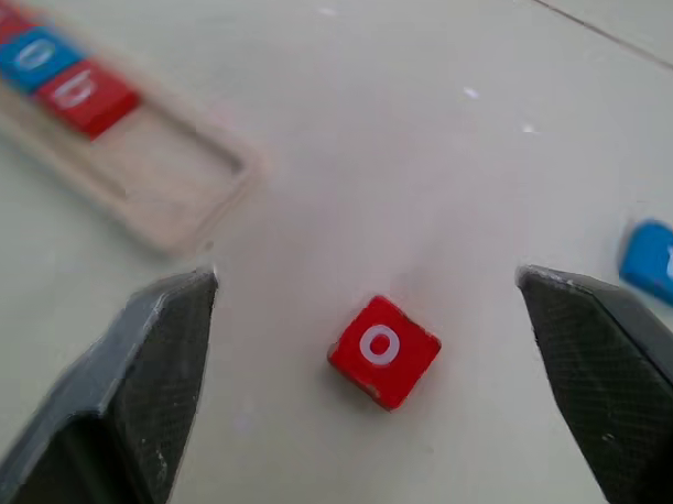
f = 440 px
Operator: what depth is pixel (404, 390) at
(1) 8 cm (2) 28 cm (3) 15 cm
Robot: 3
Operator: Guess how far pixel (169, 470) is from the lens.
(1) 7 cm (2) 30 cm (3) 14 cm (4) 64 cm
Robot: 1
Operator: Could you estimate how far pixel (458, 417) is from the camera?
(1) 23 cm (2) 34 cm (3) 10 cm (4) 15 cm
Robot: 4
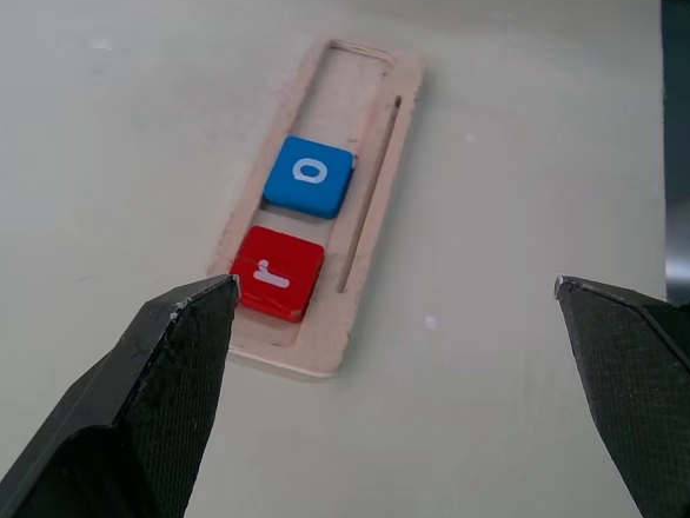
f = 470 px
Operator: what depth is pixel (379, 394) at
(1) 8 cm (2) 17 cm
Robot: 2
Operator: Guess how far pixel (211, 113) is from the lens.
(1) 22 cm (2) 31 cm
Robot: 1
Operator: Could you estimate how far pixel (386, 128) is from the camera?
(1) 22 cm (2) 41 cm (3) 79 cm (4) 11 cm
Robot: 1
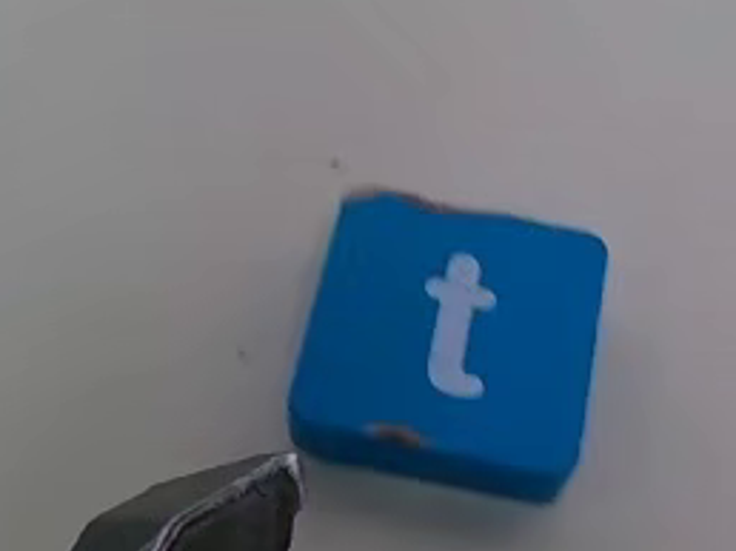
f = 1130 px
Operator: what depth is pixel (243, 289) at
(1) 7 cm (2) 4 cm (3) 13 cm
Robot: 3
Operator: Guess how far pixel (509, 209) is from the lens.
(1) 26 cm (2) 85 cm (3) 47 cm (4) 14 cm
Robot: 4
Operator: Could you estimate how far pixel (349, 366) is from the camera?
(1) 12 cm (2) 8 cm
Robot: 1
